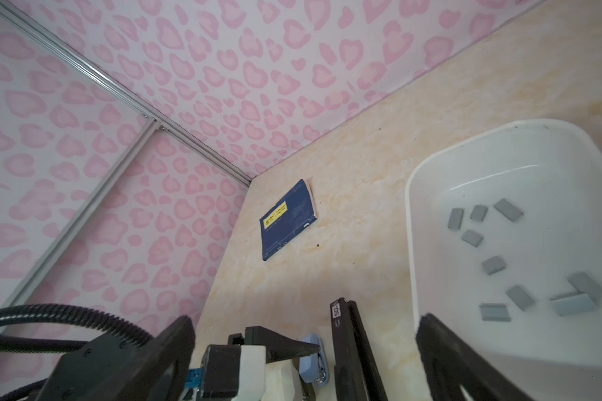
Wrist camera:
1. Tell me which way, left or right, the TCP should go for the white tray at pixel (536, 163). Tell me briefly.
The white tray at pixel (536, 163) is positioned to the gripper's right.
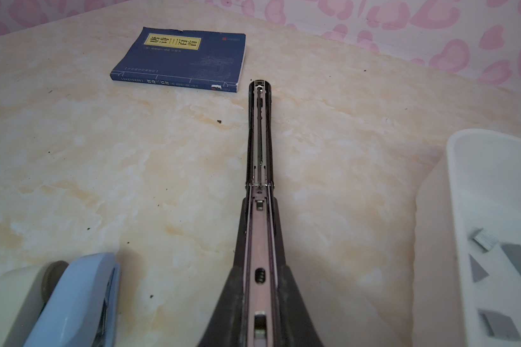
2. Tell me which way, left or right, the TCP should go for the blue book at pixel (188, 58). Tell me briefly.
The blue book at pixel (188, 58) is positioned to the gripper's left.
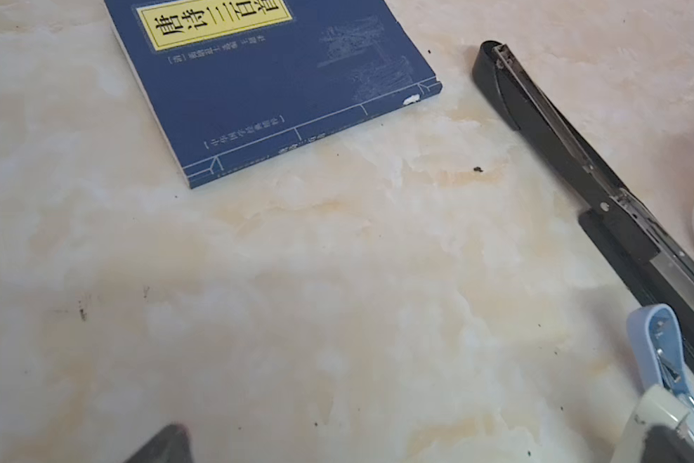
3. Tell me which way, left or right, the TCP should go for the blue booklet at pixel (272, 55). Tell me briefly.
The blue booklet at pixel (272, 55) is positioned to the gripper's left.
